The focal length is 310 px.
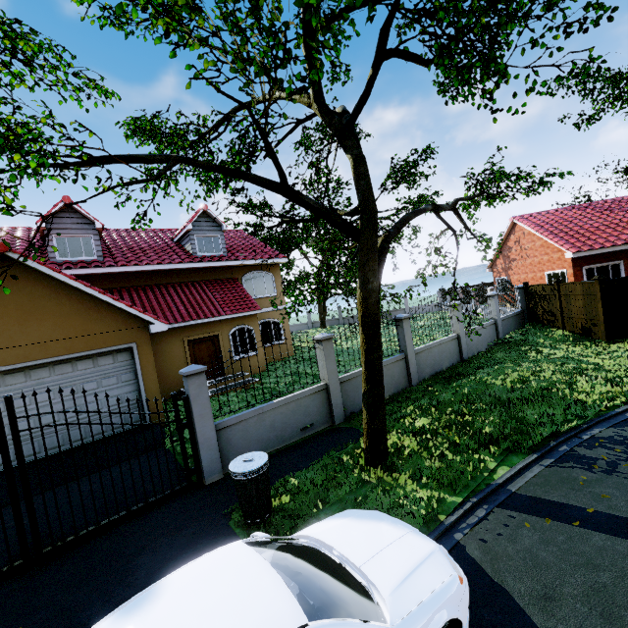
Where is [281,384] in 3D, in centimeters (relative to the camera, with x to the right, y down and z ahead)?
(-140, 299, 1340)

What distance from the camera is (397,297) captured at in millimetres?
35062

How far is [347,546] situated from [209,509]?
3497mm

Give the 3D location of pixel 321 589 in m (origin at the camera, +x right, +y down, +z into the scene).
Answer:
(0.07, 2.51, 2.87)

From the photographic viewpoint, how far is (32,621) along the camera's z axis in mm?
4008

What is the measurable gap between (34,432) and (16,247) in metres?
10.1

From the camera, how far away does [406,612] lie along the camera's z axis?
2.62m

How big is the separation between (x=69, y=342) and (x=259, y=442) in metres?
6.14

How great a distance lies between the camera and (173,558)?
4.71 m

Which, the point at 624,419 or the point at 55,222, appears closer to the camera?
the point at 624,419

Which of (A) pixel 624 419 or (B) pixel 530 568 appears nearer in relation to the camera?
(B) pixel 530 568

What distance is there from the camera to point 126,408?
9617mm

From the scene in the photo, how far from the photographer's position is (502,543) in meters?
4.20

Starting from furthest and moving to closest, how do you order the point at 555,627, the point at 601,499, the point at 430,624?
1. the point at 601,499
2. the point at 555,627
3. the point at 430,624

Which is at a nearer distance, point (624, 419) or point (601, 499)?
point (601, 499)

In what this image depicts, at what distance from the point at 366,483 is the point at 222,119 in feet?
39.7

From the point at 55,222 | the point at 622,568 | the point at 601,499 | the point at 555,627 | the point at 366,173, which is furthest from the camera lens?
the point at 55,222

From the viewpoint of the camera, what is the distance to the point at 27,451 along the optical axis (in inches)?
324

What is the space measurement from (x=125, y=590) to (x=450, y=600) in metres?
4.24

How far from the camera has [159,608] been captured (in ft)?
7.88

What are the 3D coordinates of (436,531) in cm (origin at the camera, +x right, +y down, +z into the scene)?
(176, 313, 453)

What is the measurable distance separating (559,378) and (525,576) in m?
7.76

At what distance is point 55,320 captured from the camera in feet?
28.4
